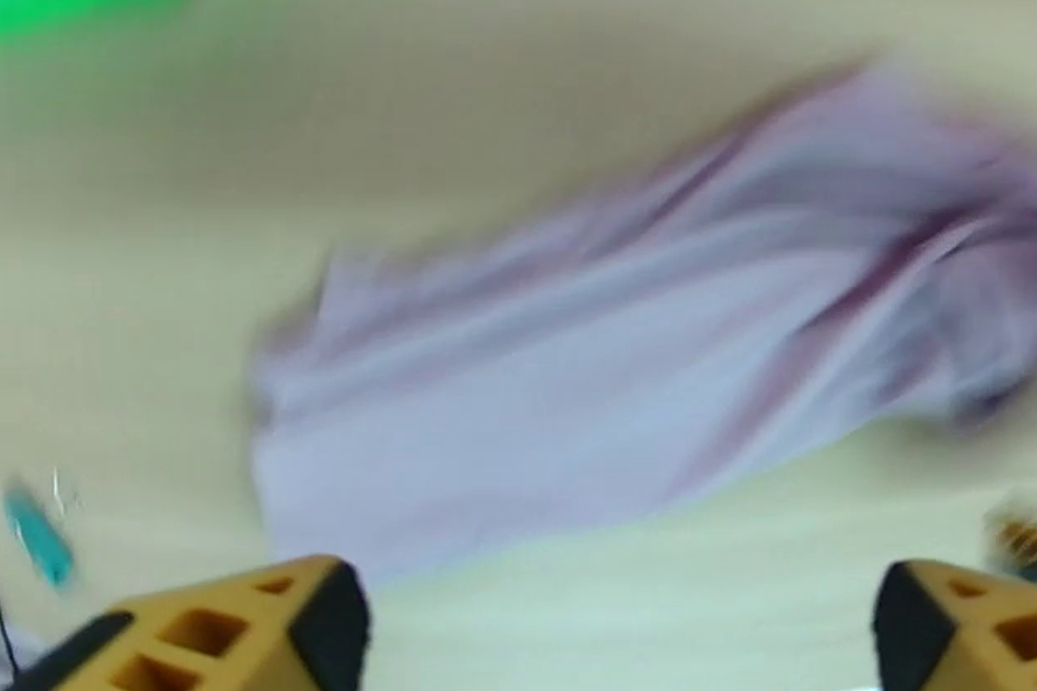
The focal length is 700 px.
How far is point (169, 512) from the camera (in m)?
0.262
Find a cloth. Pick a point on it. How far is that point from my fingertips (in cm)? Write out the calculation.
Where the fingertips would meet: at (633, 602), depth ≈ 9.0 cm
Cloth: at (860, 259), depth ≈ 33.1 cm
Forward = object depth - fingertip depth = 33.1 - 9.0 = 24.1 cm
Right of the fingertips ≈ 11.9 cm
Down from the fingertips ≈ -4.9 cm
Total distance = √(forward² + right² + down²) = √(24.1² + 11.9² + (-4.9)²) = 27.3 cm
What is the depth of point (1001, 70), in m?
0.366
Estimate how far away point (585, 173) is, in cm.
31.6
